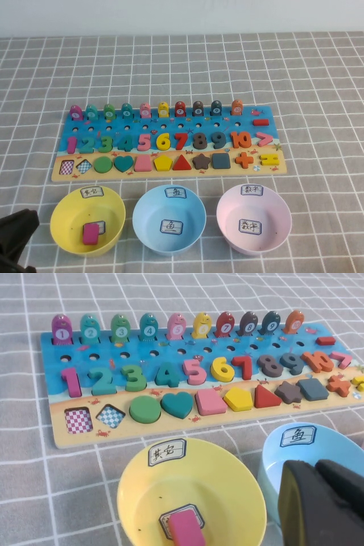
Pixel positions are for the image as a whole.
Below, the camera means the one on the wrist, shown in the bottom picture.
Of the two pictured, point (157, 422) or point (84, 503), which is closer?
point (84, 503)

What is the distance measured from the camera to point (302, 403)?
0.442m

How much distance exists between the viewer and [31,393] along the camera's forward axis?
0.371 m

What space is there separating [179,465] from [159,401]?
92 millimetres

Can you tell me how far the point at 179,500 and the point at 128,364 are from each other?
0.611 feet

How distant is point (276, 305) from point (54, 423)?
0.440 meters

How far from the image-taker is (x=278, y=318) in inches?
20.28

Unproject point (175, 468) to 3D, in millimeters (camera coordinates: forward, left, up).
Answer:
(327, 7, -53)

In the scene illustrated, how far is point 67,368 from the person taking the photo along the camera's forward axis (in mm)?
388

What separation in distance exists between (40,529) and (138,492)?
0.273 feet

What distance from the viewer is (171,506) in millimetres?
313

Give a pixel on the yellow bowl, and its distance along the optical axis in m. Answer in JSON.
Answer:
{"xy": [132, 484], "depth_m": 0.293}

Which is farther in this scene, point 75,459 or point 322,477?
point 75,459

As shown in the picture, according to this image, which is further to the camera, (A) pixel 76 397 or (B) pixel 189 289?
(B) pixel 189 289

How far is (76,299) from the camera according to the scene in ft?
1.647

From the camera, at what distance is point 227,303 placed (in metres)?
0.581

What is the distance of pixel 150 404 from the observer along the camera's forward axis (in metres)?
0.376

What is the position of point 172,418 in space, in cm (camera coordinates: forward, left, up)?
(37.9, 1.2, -0.6)
